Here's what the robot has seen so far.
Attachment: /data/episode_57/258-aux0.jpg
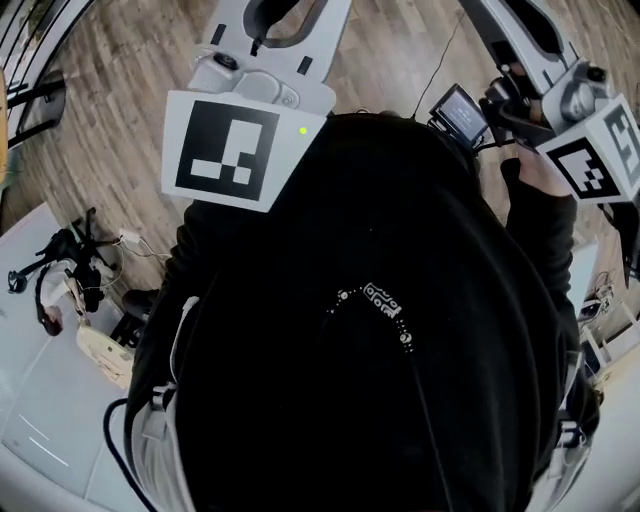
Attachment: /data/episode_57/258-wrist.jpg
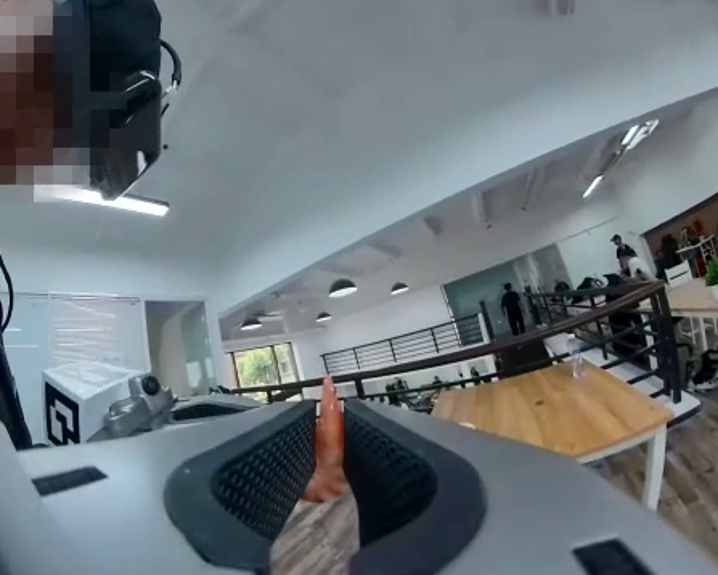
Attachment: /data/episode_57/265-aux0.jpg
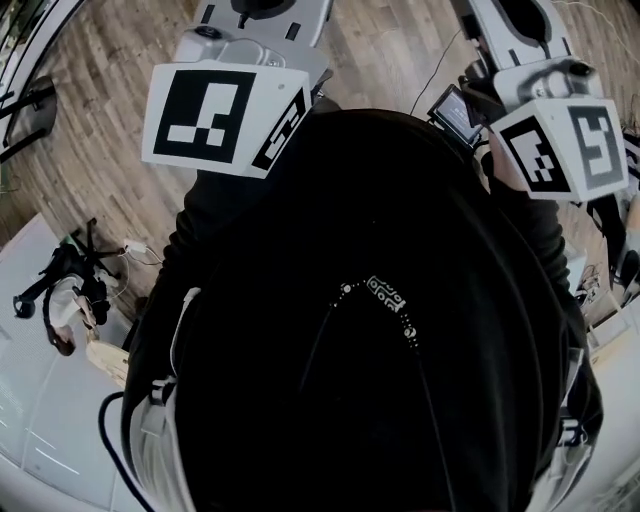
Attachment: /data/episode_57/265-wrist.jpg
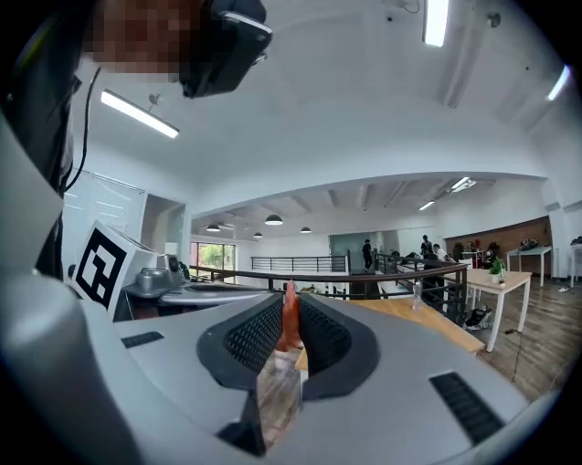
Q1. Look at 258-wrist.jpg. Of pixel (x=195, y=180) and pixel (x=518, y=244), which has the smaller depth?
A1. It's pixel (x=195, y=180).

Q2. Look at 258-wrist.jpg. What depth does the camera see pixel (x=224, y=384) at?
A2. Somewhere near 278 centimeters.

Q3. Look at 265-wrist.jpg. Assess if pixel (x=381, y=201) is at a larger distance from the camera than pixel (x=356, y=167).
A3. yes

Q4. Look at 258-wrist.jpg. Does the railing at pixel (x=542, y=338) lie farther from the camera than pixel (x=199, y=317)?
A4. no

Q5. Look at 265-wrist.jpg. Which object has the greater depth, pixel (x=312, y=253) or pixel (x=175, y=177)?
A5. That would be pixel (x=312, y=253).

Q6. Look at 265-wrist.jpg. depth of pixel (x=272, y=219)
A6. That's 359 centimeters.

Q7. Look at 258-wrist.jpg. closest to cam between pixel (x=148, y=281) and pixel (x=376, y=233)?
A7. Pixel (x=376, y=233) is closer to the camera.

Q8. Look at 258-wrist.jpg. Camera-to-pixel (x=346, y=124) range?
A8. 219 centimeters from the camera.

